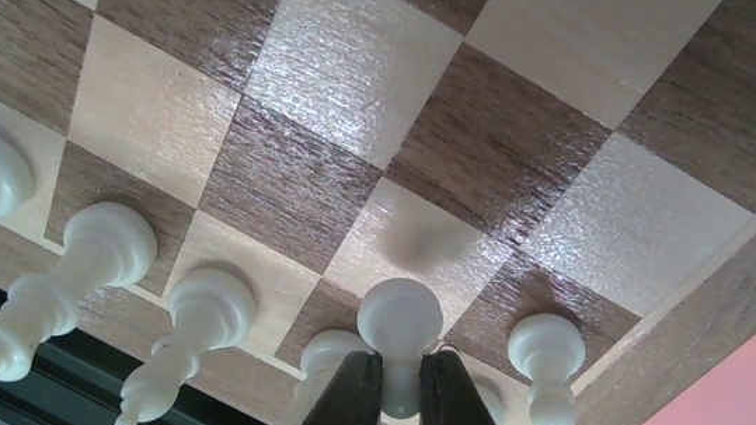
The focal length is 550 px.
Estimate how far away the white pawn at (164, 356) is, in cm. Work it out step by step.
Actual size ≈ 3.3 cm
Edges: (122, 399), (240, 281)
Size in pixels = √((240 - 122)² + (399 - 281)²) = 167 px
Depth = focal length × actual size / size in pixels = 550 × 3.3 / 167 = 10.9 cm
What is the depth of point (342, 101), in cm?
10.1
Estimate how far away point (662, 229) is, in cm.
10.3
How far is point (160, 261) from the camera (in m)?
0.13
